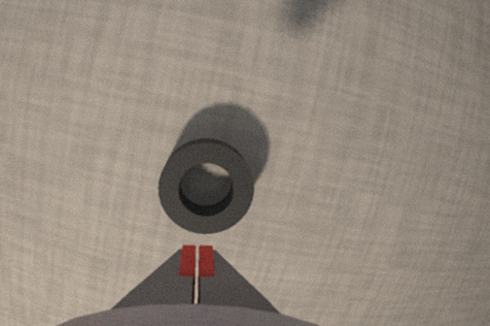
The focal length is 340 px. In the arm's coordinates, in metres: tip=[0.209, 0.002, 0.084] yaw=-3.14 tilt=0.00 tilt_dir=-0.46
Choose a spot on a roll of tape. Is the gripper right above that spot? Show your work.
Roll of tape: pixel (214, 212)
Where the gripper would land: (199, 192)
Gap right in the picture ~ 0.010 m
Gap up in the picture ~ -0.008 m
Picture right, in the arm's axes = (cos(yaw), sin(yaw)) = (cos(-3.14), sin(-3.14)) = (-1.000, -0.002)
Picture up, in the arm's axes = (-sin(yaw), cos(yaw)) = (0.002, -1.000)
Move = gap right * picture right + gap up * picture up = 0.010 * (-1.000, -0.002) + (-0.008) * (0.002, -1.000) = (-0.010, 0.008) m
Target = tip + move = (0.209, 0.002) + (-0.010, 0.008) = (0.199, 0.010) m
Length of the move = sqrt((-0.010)**2 + 0.008**2) = 0.013 m
Lined up (within 0.02 m)? 0.013 < 0.02, so yes
